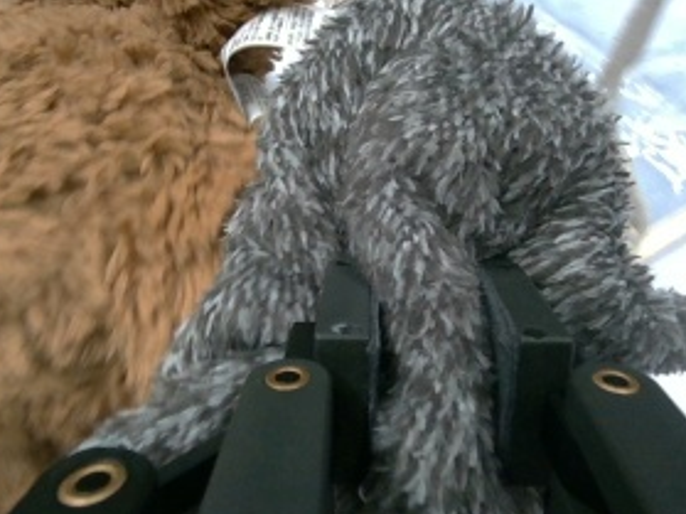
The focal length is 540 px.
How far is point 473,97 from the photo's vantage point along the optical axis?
0.318ft

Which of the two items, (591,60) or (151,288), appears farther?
(591,60)

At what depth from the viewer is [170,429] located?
3.11 inches

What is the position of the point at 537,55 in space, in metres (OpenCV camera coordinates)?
(0.040, -0.042, 0.108)

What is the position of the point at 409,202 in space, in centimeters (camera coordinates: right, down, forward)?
(1.1, -0.9, 8.9)

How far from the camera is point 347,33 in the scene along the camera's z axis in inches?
4.31

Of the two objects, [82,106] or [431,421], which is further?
[82,106]

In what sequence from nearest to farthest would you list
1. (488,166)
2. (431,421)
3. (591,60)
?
(431,421)
(488,166)
(591,60)

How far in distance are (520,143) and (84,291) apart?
3.92 inches

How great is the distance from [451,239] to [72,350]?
0.089 metres

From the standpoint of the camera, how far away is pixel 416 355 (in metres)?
0.078

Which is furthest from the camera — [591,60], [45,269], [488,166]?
[591,60]

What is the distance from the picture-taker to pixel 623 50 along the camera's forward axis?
0.282 m

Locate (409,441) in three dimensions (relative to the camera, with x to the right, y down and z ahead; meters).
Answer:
(0.009, 0.025, 0.073)

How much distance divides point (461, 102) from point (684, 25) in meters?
0.276

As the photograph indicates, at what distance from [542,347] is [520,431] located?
1.3 cm

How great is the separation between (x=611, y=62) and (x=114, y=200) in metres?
0.262

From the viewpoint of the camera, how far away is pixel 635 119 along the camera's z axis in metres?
0.251

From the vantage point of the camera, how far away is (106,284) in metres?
0.126

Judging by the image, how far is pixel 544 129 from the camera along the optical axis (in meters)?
0.098

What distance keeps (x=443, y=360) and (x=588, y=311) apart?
0.029m

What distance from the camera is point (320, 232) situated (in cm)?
9.6

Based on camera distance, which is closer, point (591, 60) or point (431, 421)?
point (431, 421)
